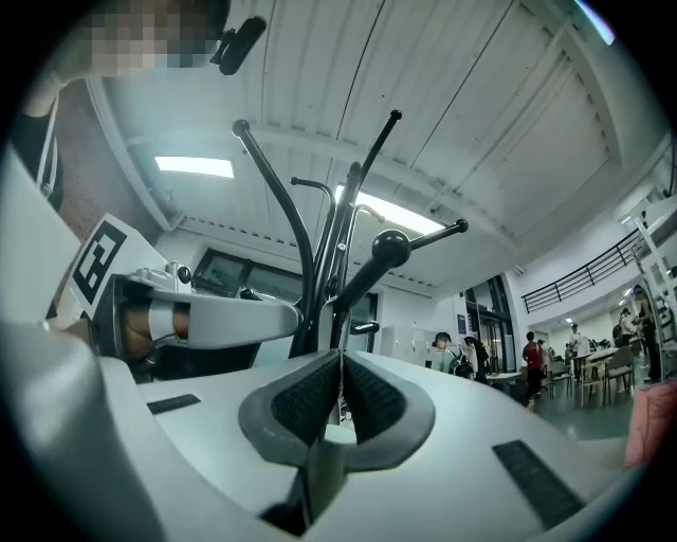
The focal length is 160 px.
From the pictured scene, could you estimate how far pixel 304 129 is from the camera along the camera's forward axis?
1.144 meters

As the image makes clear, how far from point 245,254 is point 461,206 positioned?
3.476 metres

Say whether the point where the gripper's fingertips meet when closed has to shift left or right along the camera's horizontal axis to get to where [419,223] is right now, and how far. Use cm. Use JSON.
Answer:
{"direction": "right", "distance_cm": 75.8}

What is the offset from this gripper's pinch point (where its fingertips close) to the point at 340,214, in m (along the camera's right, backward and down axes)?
(0.005, -0.132, -0.141)

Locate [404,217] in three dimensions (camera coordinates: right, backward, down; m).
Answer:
(0.590, -1.394, -0.500)

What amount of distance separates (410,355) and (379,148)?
256.2cm

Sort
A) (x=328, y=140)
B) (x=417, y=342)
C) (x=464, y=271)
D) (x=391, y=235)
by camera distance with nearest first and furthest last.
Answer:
1. (x=391, y=235)
2. (x=328, y=140)
3. (x=417, y=342)
4. (x=464, y=271)

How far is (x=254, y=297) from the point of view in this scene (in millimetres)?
224

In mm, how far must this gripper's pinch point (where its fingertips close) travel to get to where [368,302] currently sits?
3276

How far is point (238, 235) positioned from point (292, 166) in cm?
191.0

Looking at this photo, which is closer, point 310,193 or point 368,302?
point 310,193

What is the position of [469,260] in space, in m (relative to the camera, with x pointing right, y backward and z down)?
(2.146, -2.267, -0.171)

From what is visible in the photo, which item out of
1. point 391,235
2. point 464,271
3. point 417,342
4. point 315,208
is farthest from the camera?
point 464,271

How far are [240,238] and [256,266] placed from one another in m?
0.645

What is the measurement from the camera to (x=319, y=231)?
2.364m

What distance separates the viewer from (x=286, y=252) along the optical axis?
2.806m

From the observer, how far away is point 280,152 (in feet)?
4.464

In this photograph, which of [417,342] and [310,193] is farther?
[417,342]

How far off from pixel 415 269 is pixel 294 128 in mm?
2750

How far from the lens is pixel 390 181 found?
4.843 feet

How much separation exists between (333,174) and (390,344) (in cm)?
235.6

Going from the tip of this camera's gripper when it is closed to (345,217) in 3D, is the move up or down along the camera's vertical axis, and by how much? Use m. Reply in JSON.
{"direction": "up", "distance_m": 0.135}

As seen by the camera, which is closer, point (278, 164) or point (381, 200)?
point (381, 200)

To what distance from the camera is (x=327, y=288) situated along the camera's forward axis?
174 mm

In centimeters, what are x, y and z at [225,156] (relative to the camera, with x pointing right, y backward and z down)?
(-133.8, -137.4, -133.3)

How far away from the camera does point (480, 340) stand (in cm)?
338.9

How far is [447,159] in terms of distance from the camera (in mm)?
1132
